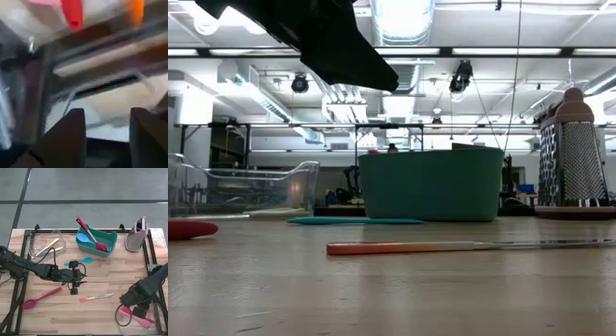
The camera's distance to point (5,92) comes out to 296 mm.
The camera's distance to point (137,45) comes out to 315 mm.
The camera's distance to point (67,36) comes out to 324 mm.
The camera's distance to point (95,93) comes out to 371 mm.
The camera's distance to point (36,121) comes out to 294 mm.
The camera's distance to point (125,46) comes out to 318 mm.
